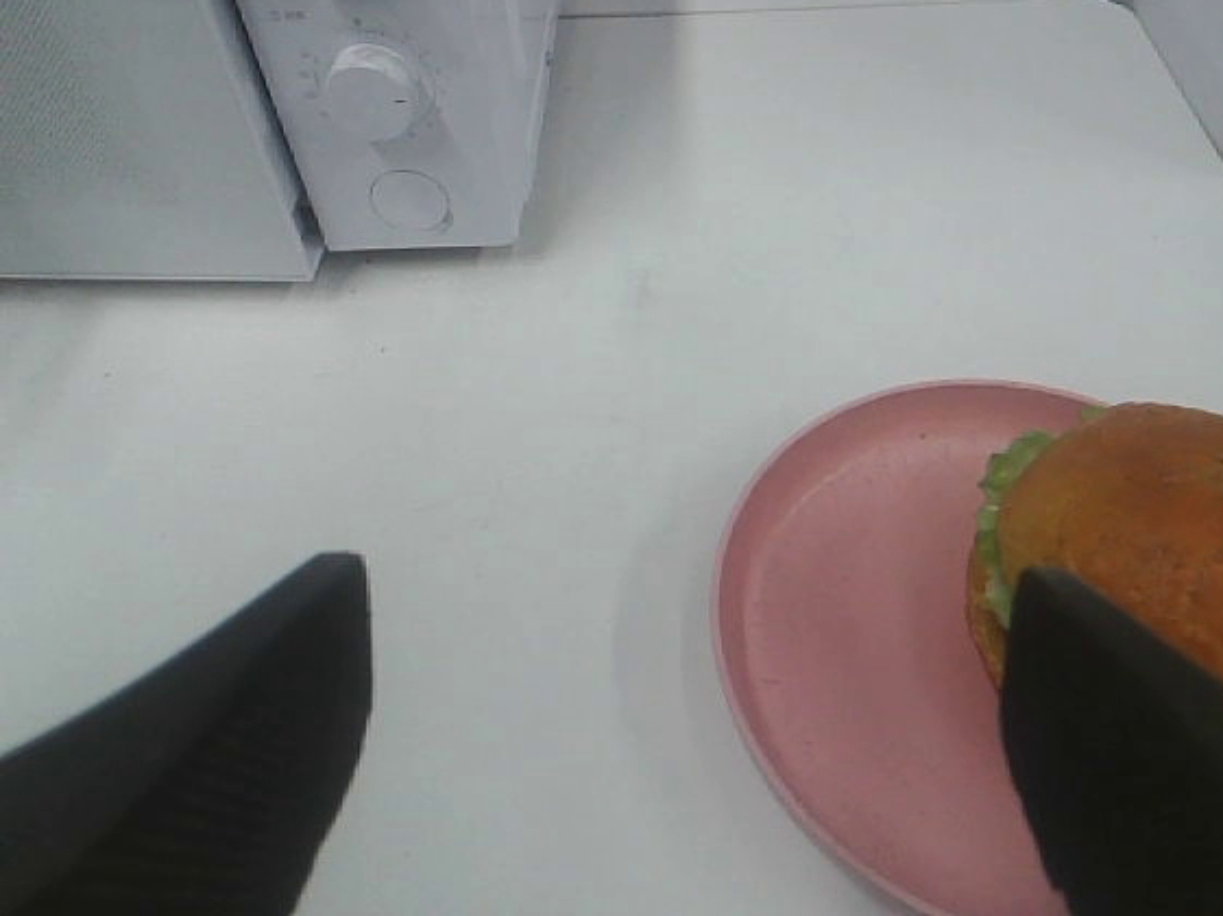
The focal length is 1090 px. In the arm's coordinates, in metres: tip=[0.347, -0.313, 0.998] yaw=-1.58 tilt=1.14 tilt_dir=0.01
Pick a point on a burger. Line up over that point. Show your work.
Burger: pixel (1187, 546)
Where the gripper would land: below the picture
Offset right in the picture ≈ 0.133 m
Offset up in the picture ≈ 0.109 m
Picture right, in the arm's axes = (cos(yaw), sin(yaw)) = (cos(-1.58), sin(-1.58)) = (-0.009, -1.000)
Picture up, in the arm's axes = (-sin(yaw), cos(yaw)) = (1.000, -0.009)
Move = offset right * picture right + offset up * picture up = 0.133 * (-0.009, -1.000) + 0.109 * (1.000, -0.009) = (0.108, -0.134) m
New position = tip + move = (0.347, -0.313) + (0.108, -0.134) = (0.455, -0.447) m
Length of the move = sqrt(0.108^2 + (-0.134)^2) = 0.172 m
Lined up before the move (within 0.02 m)? 0.172 >= 0.02, so no
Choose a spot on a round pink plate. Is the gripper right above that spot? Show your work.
Round pink plate: pixel (851, 631)
Where the gripper would land: below the picture
Offset right in the picture ≈ 0.053 m
Offset up in the picture ≈ 0.139 m
Picture right, in the arm's axes = (cos(yaw), sin(yaw)) = (cos(-1.58), sin(-1.58)) = (-0.009, -1.000)
Picture up, in the arm's axes = (-sin(yaw), cos(yaw)) = (1.000, -0.009)
Move = offset right * picture right + offset up * picture up = 0.053 * (-0.009, -1.000) + 0.139 * (1.000, -0.009) = (0.139, -0.054) m
New position = tip + move = (0.347, -0.313) + (0.139, -0.054) = (0.486, -0.367) m
Length of the move = sqrt(0.139^2 + (-0.054)^2) = 0.149 m
Lined up (within 0.02 m)? 0.149 >= 0.02, so no
